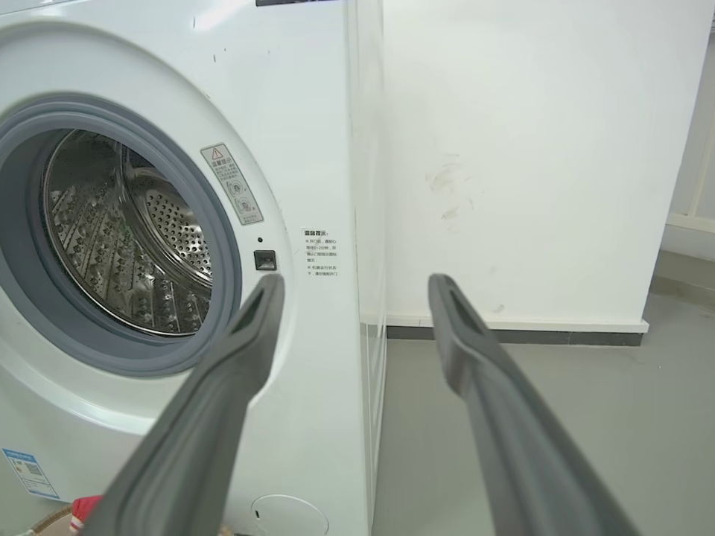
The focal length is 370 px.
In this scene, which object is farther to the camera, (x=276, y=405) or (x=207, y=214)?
(x=276, y=405)

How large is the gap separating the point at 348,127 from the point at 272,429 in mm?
366

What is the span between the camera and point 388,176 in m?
0.902

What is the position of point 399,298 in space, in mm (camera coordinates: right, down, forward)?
(119, 85, 1051)

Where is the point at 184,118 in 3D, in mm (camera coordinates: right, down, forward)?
(-162, -140, 337)

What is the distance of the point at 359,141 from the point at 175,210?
1.988ft

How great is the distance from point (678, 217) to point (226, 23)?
1.600 meters

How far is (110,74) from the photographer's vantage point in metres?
0.329

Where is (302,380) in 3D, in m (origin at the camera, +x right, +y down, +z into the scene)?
(-0.062, 0.128, 0.416)

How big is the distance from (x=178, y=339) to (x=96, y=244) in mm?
343

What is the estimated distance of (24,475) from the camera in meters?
0.586

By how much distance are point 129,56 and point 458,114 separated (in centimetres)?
71.1

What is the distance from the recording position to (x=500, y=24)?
0.771m

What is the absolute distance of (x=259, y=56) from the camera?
29.3 cm

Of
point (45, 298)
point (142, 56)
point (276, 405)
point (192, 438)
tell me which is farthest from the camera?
point (45, 298)

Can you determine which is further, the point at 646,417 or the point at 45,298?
the point at 646,417

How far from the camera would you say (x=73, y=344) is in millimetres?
475

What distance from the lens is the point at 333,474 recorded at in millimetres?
475

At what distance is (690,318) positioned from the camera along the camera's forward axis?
1091 millimetres

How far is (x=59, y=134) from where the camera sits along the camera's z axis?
0.434 m

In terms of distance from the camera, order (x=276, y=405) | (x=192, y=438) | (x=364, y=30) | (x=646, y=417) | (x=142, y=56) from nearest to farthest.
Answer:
(x=192, y=438) < (x=142, y=56) < (x=364, y=30) < (x=276, y=405) < (x=646, y=417)

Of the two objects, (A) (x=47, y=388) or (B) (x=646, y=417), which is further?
(B) (x=646, y=417)

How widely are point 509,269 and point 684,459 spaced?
510 millimetres
